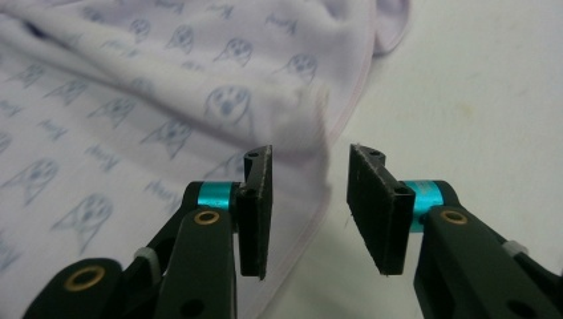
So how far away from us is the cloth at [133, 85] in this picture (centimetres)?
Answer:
18.6 cm.
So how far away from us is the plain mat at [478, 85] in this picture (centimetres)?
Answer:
17.1 cm.
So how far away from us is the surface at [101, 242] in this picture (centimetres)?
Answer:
13.5 cm.
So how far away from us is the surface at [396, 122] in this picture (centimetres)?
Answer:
16.1 cm.
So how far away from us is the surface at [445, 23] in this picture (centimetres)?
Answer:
21.4 cm.
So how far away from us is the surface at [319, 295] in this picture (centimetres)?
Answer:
11.2 cm.
